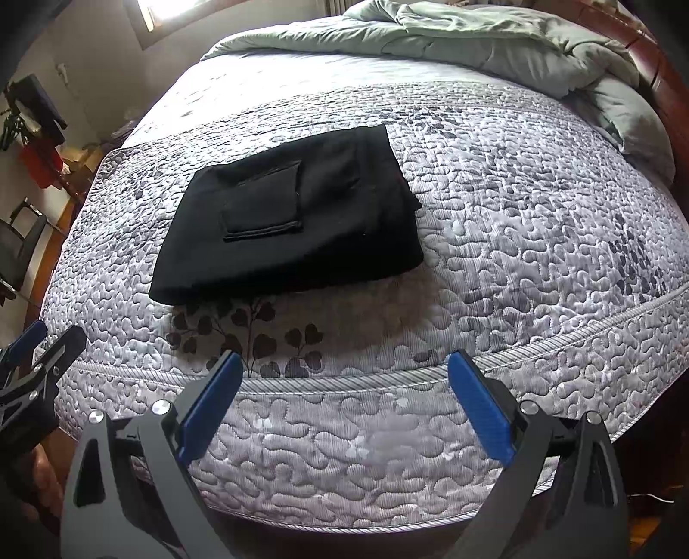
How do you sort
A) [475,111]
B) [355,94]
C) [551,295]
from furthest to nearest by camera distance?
1. [355,94]
2. [475,111]
3. [551,295]

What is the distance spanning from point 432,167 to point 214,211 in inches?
11.55

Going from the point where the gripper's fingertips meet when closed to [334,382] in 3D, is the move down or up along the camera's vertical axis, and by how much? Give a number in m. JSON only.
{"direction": "down", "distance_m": 0.057}

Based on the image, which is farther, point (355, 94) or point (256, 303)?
point (355, 94)

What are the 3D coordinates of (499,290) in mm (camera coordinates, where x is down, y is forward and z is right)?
(9, 249, 163)

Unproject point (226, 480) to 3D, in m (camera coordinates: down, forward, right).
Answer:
(0.198, 0.189, -0.120)

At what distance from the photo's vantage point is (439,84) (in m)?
0.48

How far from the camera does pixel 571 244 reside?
9.83 inches

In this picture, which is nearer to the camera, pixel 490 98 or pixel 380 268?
pixel 380 268

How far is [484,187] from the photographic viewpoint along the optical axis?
0.30 meters

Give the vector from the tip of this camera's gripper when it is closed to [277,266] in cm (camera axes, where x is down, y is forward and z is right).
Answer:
(-5.1, 10.2, -6.3)

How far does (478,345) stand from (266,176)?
29.8 centimetres

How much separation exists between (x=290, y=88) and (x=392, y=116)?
1.155ft

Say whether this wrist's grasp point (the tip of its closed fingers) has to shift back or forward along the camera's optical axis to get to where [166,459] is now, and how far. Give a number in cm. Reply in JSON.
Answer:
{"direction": "back", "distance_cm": 8.2}

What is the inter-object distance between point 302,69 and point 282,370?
2.859ft

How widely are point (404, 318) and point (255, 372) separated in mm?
157

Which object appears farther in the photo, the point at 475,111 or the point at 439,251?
the point at 475,111

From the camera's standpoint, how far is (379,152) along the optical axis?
9.77 inches

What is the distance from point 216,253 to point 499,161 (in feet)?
1.36

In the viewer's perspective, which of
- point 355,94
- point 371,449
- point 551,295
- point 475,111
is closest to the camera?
point 371,449

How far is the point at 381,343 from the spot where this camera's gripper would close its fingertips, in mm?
123

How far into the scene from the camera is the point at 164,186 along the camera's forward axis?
0.40m

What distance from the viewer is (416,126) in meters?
0.39

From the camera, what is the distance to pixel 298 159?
281mm

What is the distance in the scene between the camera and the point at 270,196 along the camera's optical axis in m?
0.27

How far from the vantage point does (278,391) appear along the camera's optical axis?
0.761 feet

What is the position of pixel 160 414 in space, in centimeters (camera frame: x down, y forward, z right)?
(4.4, 6.4, -6.3)
